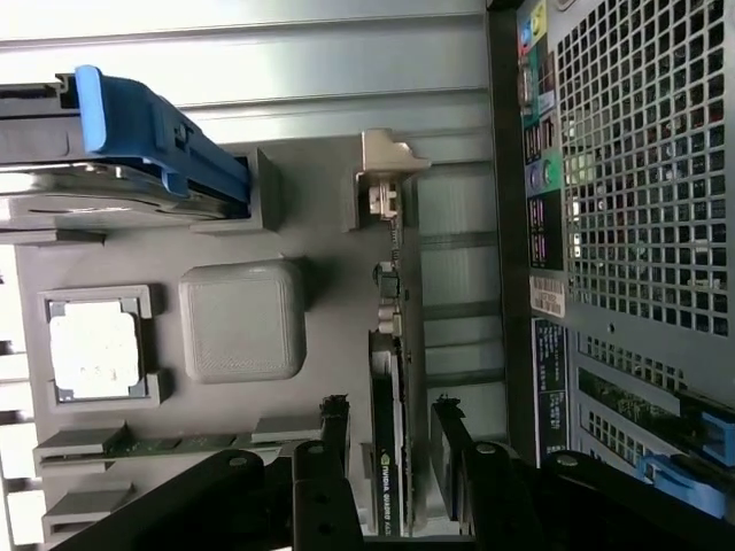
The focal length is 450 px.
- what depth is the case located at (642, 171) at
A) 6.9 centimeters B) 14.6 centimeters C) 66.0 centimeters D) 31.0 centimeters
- B
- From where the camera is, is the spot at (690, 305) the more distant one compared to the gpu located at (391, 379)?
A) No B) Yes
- A
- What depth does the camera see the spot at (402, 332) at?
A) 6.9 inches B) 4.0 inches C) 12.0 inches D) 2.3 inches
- A
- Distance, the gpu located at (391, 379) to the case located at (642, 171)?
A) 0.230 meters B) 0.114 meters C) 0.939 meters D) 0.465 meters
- B
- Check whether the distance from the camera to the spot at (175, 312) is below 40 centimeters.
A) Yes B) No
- A
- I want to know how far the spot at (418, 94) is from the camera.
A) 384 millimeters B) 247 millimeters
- B
